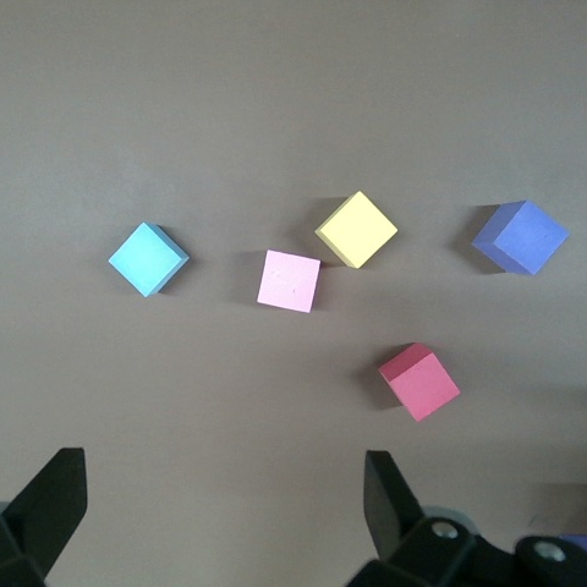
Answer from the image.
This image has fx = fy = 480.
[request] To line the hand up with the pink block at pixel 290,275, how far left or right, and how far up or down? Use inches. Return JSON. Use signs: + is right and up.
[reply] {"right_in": 1.9, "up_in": 2.2}
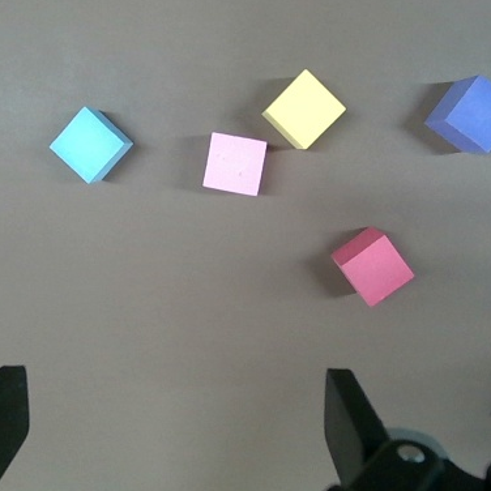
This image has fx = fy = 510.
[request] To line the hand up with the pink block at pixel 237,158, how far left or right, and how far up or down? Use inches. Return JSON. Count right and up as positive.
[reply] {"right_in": 1.6, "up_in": 3.1}
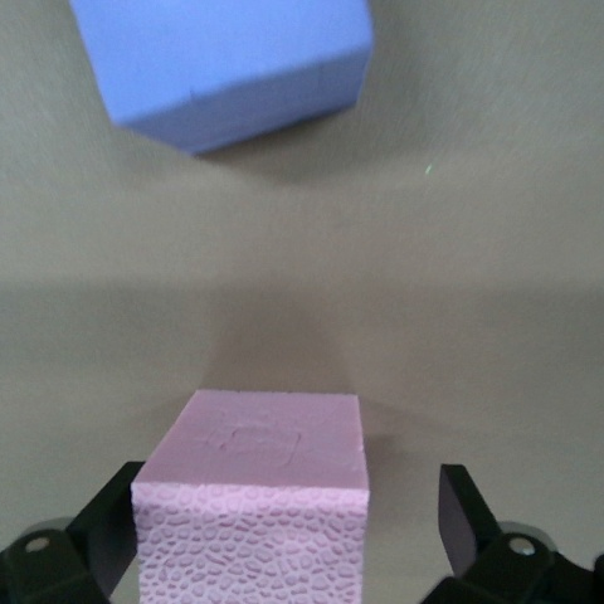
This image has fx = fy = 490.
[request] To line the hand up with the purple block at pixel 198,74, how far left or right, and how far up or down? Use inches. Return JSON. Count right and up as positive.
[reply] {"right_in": -0.6, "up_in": 4.6}
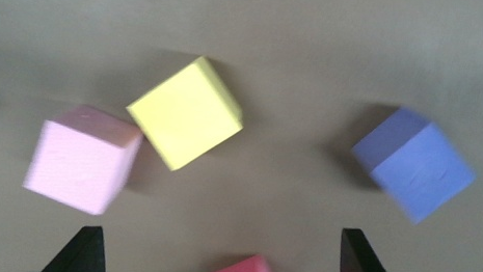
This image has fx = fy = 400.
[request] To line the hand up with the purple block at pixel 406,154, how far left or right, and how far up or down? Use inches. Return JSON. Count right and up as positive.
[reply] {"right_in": 5.2, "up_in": 0.3}
